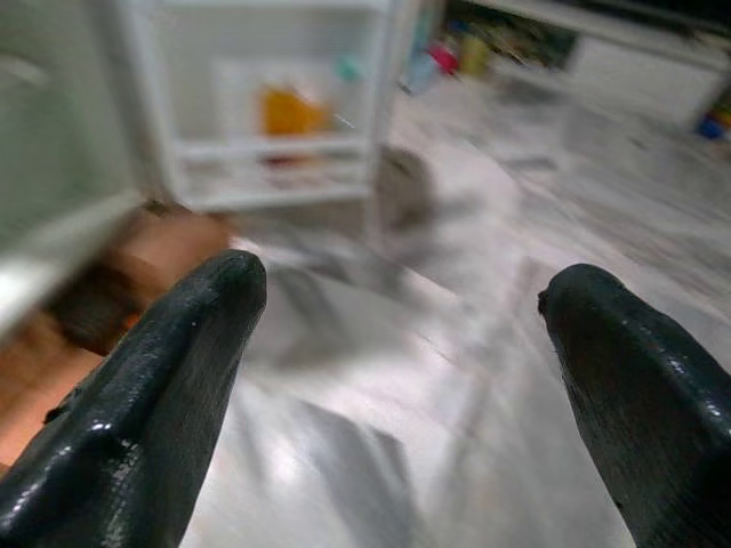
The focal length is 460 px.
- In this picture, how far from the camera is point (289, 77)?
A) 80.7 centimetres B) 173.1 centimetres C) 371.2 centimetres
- A) 80.7 centimetres
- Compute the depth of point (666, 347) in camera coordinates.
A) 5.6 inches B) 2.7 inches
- B) 2.7 inches
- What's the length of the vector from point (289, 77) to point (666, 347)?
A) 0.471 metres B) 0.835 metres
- B) 0.835 metres
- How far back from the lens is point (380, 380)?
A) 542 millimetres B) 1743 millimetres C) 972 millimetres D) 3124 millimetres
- C) 972 millimetres
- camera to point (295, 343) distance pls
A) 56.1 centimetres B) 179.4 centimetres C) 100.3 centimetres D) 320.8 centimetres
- C) 100.3 centimetres
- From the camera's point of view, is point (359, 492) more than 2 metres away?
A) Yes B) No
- B) No
